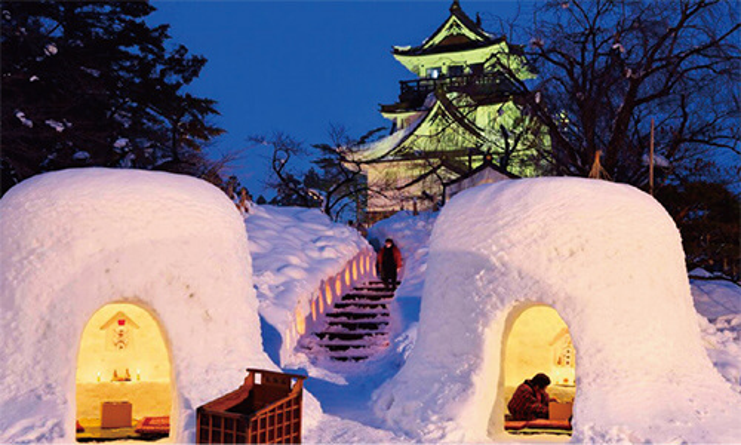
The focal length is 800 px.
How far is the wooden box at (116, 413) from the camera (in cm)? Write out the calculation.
Edge pixels: (100, 414), (132, 414)
Actual size ≈ 34.6 cm
Apparent size = 132 - 100 = 32 px
Depth = focal length · actual size / apparent size = 800 · 34.6 / 32 = 865.0 cm
